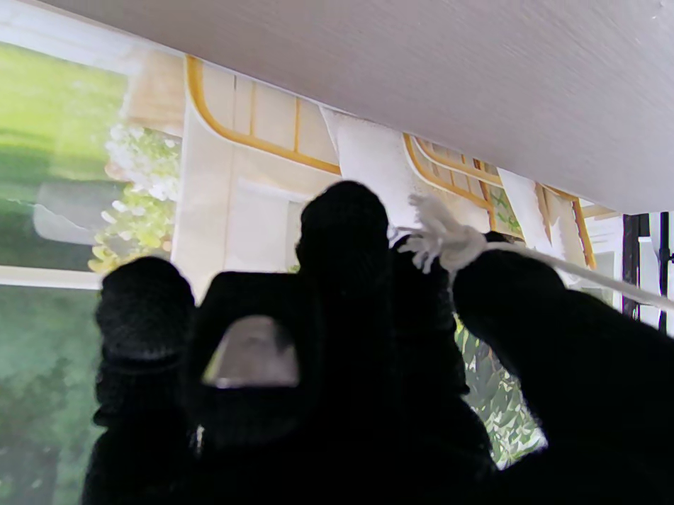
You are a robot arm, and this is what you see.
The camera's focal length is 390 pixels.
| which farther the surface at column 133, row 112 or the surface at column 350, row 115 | the surface at column 350, row 115 |
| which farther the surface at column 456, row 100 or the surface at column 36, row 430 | the surface at column 456, row 100 |
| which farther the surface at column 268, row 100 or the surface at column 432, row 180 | the surface at column 432, row 180 |
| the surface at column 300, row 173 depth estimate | 415 millimeters |
